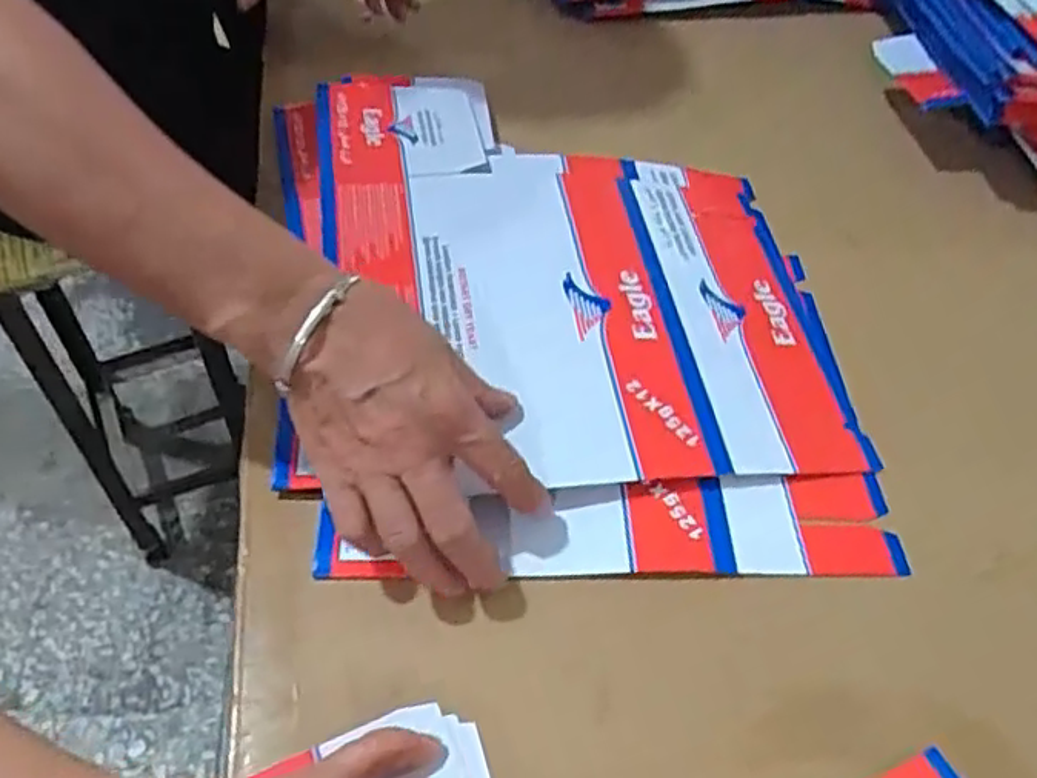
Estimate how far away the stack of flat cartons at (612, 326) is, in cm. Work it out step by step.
Opposite edges: (319, 92), (906, 572)
Real span ~ 46.5 cm
Apparent span = sqrt((906 - 319)**2 + (572 - 92)**2) = 758 px
Focal length ~ 860 px
Depth = focal length * real span / apparent span = 860 * 46.5 / 758 = 52.8 cm
